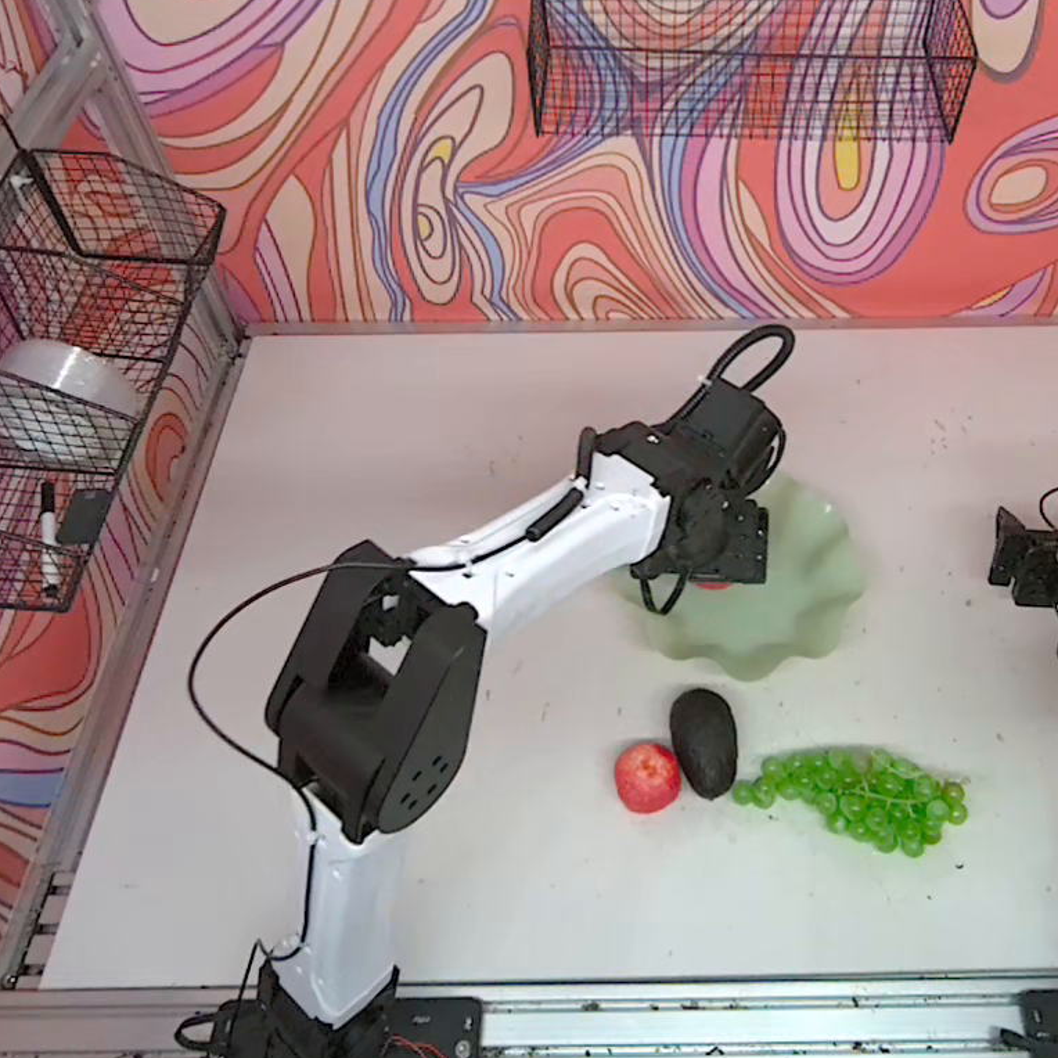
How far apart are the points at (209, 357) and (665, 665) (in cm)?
71.7
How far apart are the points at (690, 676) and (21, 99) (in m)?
0.776
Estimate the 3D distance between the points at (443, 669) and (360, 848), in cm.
12.3
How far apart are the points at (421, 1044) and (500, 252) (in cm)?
80.0
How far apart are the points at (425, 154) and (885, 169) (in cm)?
50.6
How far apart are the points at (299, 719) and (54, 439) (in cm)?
36.4
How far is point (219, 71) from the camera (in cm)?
101.4
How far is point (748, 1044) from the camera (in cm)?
76.4
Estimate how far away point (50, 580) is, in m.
0.704
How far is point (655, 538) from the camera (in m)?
0.657
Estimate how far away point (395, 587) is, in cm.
54.7
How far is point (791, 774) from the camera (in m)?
0.862
